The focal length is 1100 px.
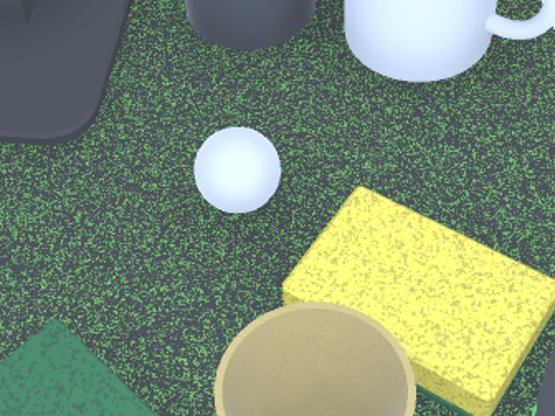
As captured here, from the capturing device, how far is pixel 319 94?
598mm

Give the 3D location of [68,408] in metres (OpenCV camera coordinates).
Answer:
(-0.086, 0.083, 0.451)

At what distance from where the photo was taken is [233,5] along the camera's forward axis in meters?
0.593

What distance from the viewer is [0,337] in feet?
1.705

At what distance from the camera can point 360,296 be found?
49.0 centimetres

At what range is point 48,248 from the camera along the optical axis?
54.8 centimetres

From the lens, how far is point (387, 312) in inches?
19.06

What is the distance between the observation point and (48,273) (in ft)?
1.771

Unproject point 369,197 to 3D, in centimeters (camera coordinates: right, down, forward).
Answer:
(4.3, -0.5, 52.1)

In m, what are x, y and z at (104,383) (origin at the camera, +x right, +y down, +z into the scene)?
(-0.072, 0.073, 0.457)

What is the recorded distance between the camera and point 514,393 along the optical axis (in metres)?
0.490

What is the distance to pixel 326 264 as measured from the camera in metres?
0.500
